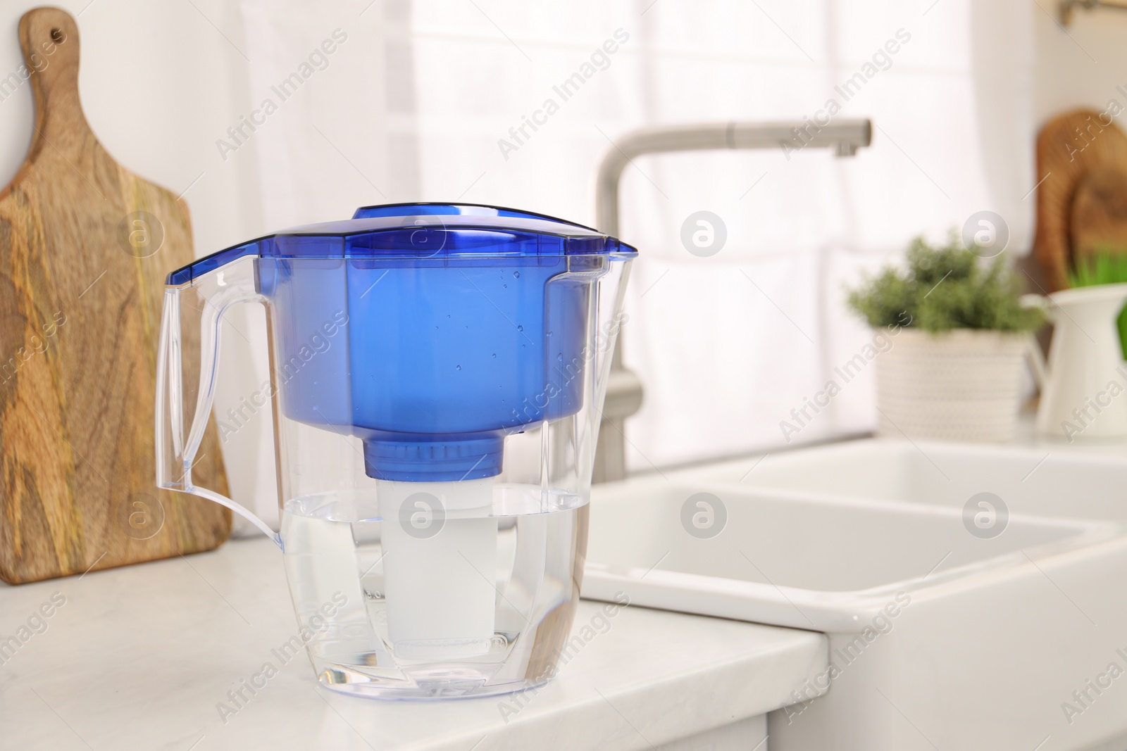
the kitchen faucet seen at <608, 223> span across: 0.20 meters
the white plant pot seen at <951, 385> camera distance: 1.55 meters
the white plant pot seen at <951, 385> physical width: 0.14 meters
